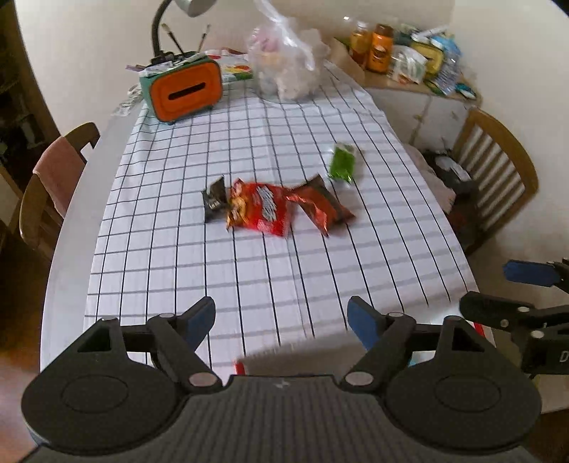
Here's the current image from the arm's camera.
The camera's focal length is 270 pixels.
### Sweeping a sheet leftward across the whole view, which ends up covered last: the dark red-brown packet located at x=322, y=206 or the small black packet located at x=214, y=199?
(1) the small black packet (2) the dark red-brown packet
(1)

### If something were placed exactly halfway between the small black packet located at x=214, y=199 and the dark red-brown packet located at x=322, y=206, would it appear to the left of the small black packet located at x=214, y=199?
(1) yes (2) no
(2)

